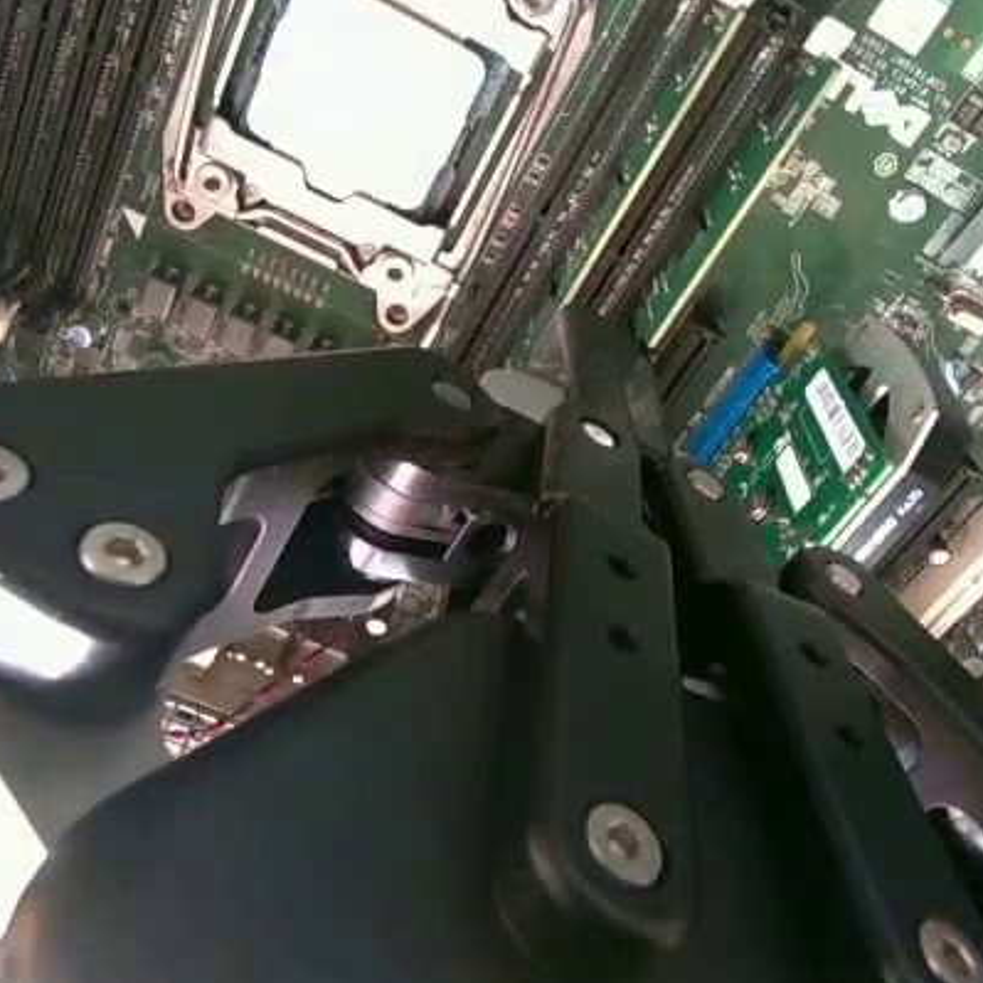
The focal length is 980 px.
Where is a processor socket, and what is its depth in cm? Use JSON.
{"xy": [385, 55], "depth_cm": 20.9}
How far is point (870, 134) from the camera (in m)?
0.222
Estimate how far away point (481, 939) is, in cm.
6.2
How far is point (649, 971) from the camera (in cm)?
6.2
